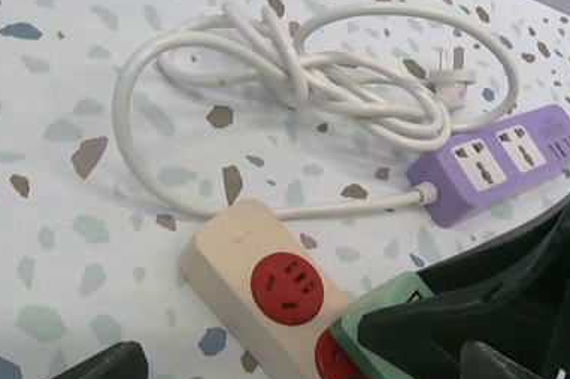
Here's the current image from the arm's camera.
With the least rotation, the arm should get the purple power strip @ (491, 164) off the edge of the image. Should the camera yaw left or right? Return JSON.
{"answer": "left"}

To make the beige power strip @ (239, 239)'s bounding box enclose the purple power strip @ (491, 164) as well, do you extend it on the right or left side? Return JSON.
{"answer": "right"}

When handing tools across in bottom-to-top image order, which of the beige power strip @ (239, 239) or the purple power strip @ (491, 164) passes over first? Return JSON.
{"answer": "the beige power strip"}

